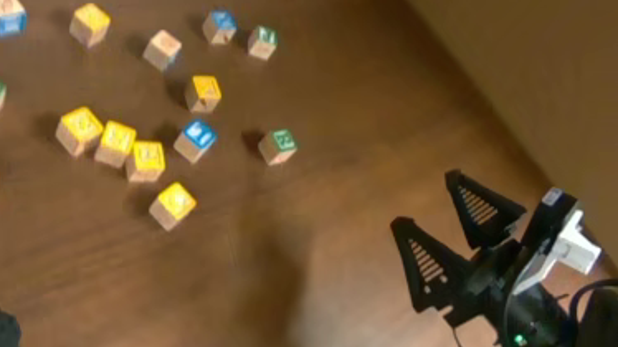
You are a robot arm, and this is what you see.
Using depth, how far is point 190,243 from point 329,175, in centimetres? ~23.3 cm
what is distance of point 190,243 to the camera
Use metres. ~0.556 m
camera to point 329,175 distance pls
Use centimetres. ~72.1 cm
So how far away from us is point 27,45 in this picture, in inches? ~22.3 in
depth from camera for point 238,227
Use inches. ~23.6 in
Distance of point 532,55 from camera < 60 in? yep
